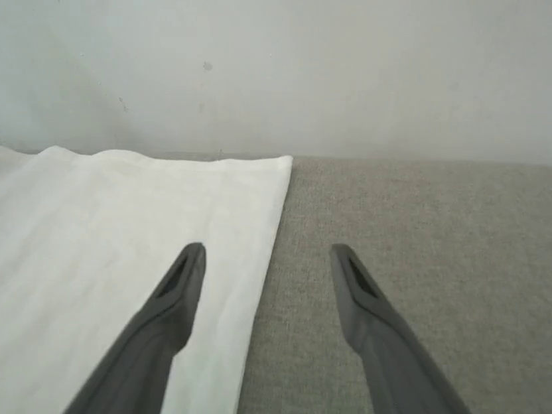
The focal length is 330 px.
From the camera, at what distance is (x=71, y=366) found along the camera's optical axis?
15.1 cm

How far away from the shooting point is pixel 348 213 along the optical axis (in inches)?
9.45

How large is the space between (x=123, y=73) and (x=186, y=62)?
88mm

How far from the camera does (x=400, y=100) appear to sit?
1.239 feet

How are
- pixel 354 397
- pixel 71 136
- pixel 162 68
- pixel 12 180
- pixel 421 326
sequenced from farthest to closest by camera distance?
pixel 71 136 → pixel 162 68 → pixel 12 180 → pixel 421 326 → pixel 354 397

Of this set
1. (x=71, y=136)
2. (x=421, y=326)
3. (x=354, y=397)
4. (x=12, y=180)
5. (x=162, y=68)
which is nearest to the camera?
(x=354, y=397)

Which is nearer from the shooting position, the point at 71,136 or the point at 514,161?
the point at 514,161

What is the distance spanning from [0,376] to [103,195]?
14.2 cm

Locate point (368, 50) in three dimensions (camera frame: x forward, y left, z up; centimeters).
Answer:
(34.5, -9.6, 16.3)

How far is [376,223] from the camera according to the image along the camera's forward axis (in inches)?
9.08

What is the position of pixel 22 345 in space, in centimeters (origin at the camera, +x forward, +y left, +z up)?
(16.0, 12.8, -7.1)

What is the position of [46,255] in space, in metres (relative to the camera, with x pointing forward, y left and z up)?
(0.207, 0.148, -0.031)

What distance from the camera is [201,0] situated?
33.3cm

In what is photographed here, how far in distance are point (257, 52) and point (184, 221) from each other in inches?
8.99

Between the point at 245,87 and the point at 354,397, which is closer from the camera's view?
the point at 354,397

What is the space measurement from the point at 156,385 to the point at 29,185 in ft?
0.926

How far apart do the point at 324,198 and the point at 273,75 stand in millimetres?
193

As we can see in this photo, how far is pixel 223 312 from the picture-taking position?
0.172 m

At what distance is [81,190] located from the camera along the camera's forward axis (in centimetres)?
26.4

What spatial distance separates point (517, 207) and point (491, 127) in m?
0.182

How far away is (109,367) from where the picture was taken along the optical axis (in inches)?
2.50

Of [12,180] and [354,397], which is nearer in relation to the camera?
[354,397]

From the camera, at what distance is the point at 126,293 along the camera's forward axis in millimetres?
183
